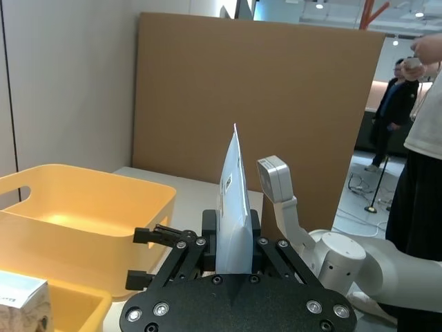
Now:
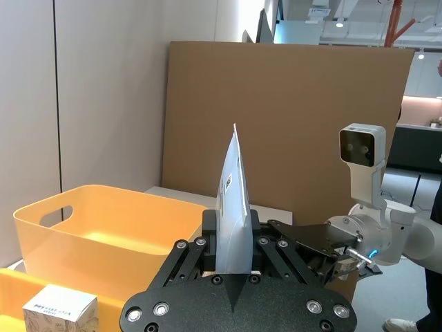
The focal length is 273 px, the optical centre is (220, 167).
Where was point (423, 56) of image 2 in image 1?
[397, 42]
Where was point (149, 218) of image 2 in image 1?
[114, 199]
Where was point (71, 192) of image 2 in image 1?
[28, 172]
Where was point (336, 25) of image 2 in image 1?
[316, 6]
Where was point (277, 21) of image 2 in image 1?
[257, 0]
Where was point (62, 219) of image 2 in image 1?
[19, 200]
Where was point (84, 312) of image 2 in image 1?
[32, 298]
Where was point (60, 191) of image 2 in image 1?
[16, 170]
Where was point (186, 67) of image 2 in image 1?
[157, 41]
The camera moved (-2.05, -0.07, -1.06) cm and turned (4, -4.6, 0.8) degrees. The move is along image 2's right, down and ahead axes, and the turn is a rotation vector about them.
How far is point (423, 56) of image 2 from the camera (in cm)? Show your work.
In image 1: (397, 42)
Lens distortion: small
Corrected for the turn = (397, 42) rotated by (-4, 4.6, -0.8) degrees = (422, 55)
Shift in x = 422 - 423 = -1 px, too small to triangulate
Estimated depth ≈ 385.7 cm
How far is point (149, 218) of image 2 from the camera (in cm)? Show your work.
In image 1: (114, 199)
Lens distortion: small
Corrected for the turn = (114, 199) rotated by (-4, 4.6, -0.8) degrees = (138, 219)
Shift in x = 138 - 149 = -11 px
Pixels from centre = 138 - 220 = -82 px
Depth = (focal length · move right - pixels from centre · move ahead) / shift = (273 · (-2.05) - (-82) · (-1.06)) / (-11) = (-559.65 - 86.92) / (-11) = -646.57 / (-11) = 58.8 cm
